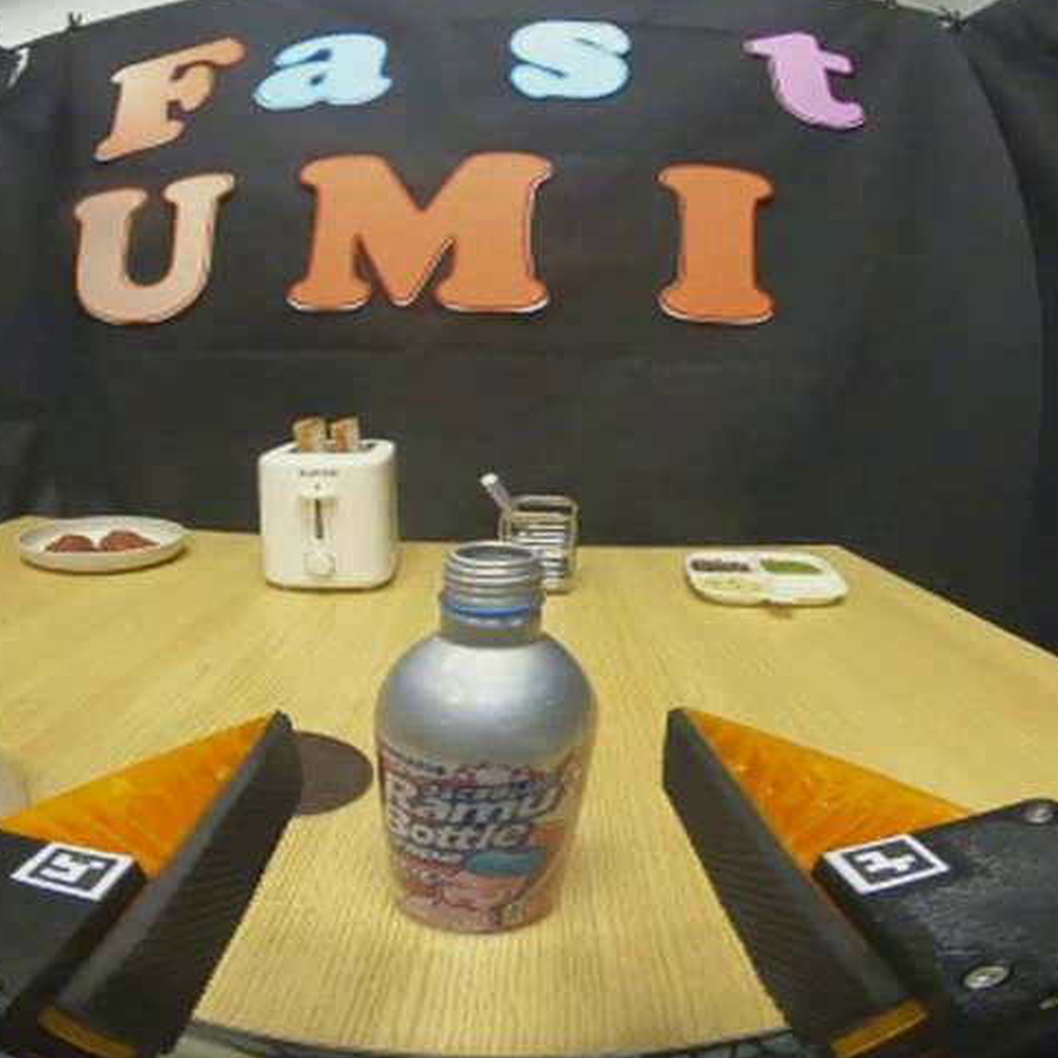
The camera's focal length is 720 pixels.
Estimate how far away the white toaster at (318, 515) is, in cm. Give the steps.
True size ≈ 12.3 cm
Edges: (259, 519), (395, 512)
Size in pixels = √((395 - 259)² + (519 - 512)²) = 136 px
Depth = focal length × true size / size in pixels = 720 × 12.3 / 136 = 65.1 cm
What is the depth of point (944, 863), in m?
0.062
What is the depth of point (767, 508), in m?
0.868
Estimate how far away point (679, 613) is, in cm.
57.2
